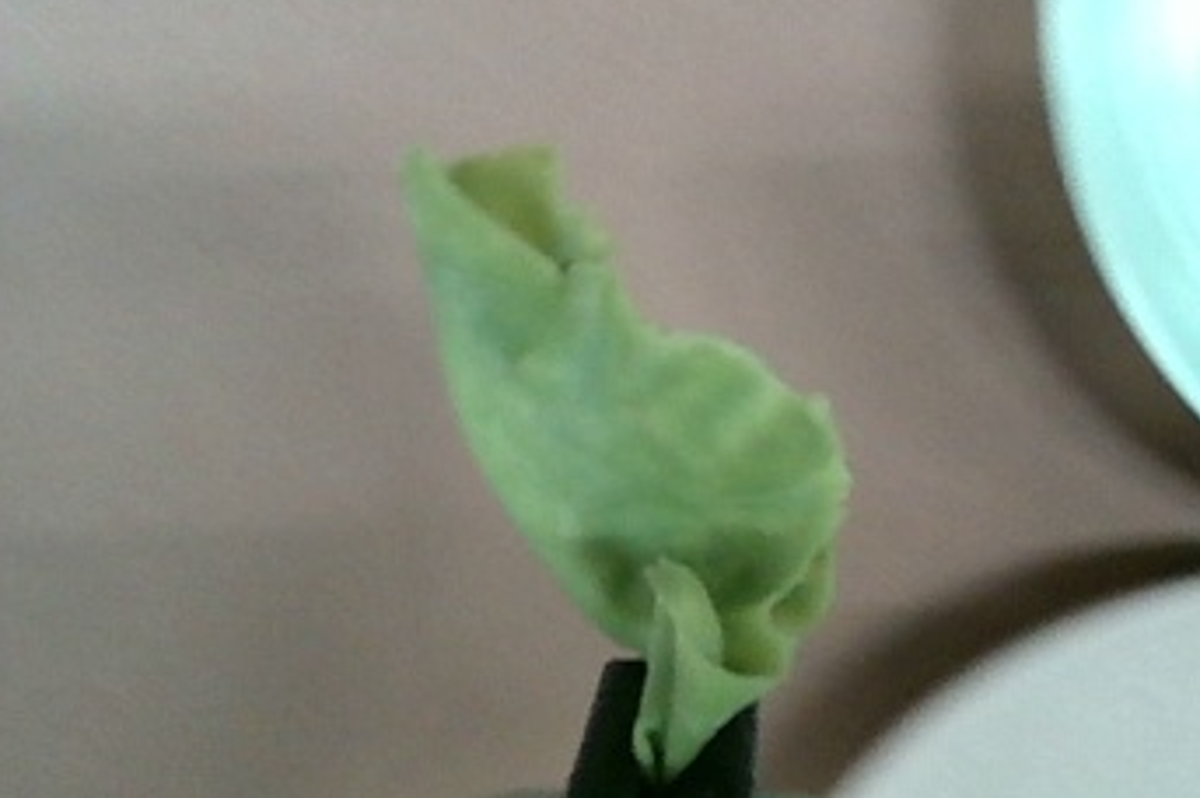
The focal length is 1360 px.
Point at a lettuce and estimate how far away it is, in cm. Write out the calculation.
Location: (631, 439)
Edges: (499, 153), (783, 671)
Size in the image = √((783 − 499)² + (671 − 153)²) = 591 px
Physical size ≈ 6.6 cm
Depth = focal length × physical size / size in the image = 1360 × 6.6 / 591 = 15.2 cm
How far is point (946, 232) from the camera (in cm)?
23.5
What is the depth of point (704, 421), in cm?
15.1
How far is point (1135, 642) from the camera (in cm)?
23.6
